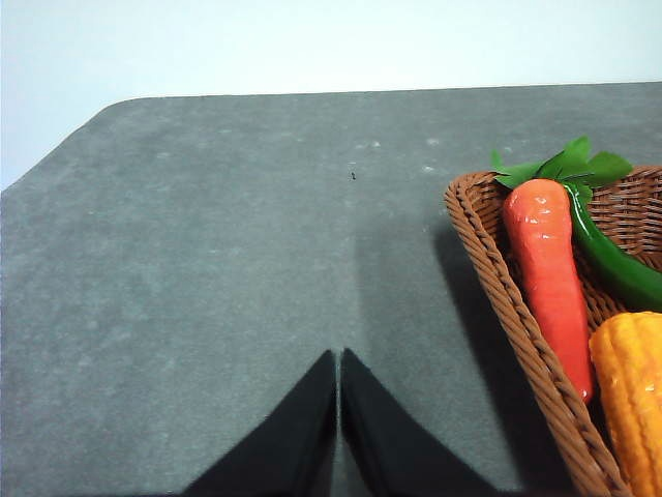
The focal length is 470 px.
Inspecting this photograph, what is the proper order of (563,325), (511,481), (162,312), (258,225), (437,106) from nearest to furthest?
(511,481), (563,325), (162,312), (258,225), (437,106)

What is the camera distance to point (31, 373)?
0.899 feet

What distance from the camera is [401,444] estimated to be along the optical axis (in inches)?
3.13

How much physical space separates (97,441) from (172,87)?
591 millimetres

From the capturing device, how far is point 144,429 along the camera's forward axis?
9.54 inches

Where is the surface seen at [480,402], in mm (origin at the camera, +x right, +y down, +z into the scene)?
(72, 82, 251)

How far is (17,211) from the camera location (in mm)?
435

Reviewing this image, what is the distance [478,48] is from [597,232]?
481 mm

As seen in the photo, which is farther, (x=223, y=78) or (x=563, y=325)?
(x=223, y=78)

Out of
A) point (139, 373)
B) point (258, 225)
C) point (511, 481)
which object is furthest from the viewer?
point (258, 225)

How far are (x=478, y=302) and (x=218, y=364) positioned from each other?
0.564ft

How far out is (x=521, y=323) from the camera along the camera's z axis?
0.211 metres

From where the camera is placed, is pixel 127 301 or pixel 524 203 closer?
pixel 524 203

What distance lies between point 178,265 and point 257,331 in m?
0.101

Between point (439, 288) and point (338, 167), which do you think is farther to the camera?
point (338, 167)

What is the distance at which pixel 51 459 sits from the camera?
9.01 inches

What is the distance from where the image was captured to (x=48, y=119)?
723 millimetres

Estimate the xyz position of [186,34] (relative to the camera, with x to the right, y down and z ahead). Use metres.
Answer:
(-0.222, -0.299, 0.664)

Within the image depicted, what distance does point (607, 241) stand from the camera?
0.299 metres

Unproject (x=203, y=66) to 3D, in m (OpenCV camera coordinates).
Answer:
(-0.206, -0.264, 0.689)

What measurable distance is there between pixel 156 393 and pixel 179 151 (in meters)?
0.356

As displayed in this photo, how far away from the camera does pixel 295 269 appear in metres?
0.353

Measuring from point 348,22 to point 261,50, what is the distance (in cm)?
13.0
